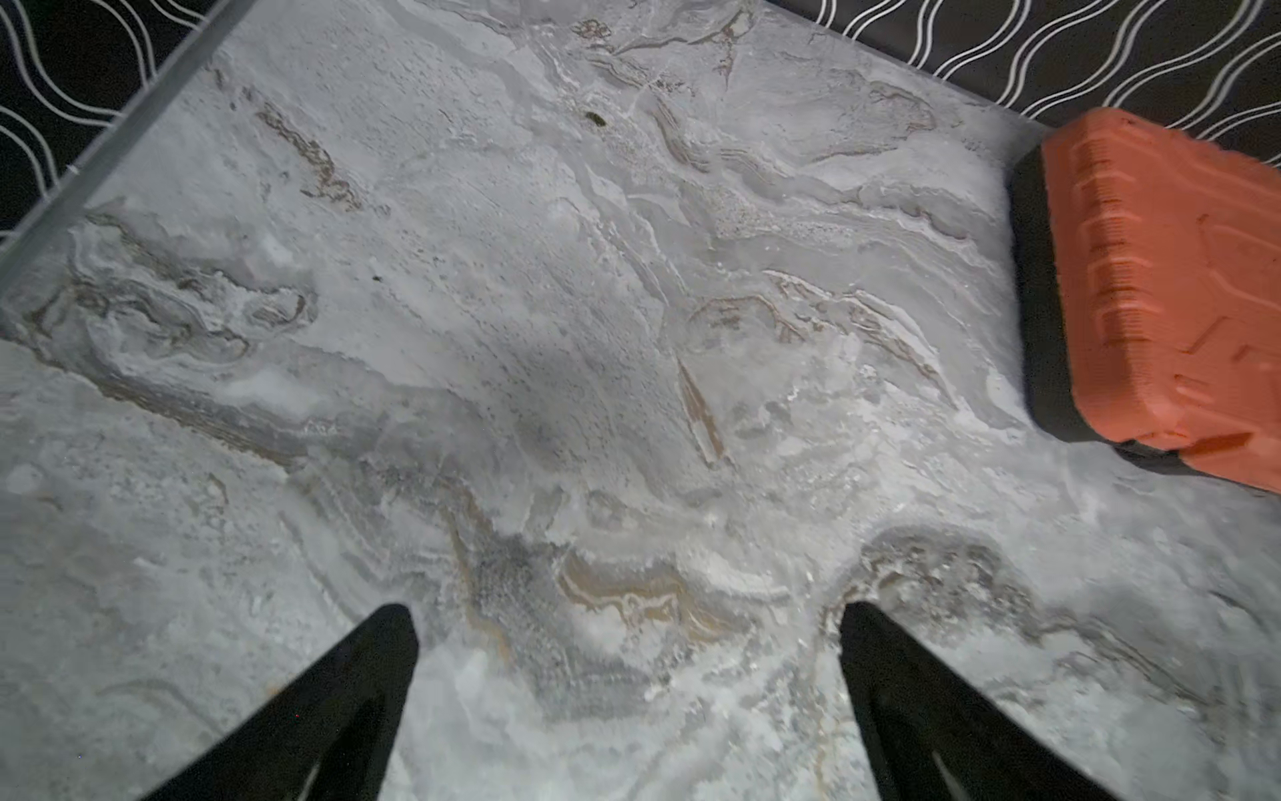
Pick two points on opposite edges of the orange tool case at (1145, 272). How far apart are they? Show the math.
Real size ≈ 18.8 cm
Endpoints: (1145, 121), (1145, 464)
Apparent size = 464 − 121 = 343 px
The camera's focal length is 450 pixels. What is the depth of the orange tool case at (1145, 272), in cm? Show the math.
Distance = focal length × real size ÷ apparent size = 450 × 18.8 ÷ 343 = 24.7 cm
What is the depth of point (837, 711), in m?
0.19
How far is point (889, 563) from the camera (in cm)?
21.6
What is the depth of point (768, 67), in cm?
30.4
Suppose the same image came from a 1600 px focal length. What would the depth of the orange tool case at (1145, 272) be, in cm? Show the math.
Distance = focal length × real size ÷ apparent size = 1600 × 18.8 ÷ 343 = 87.7 cm
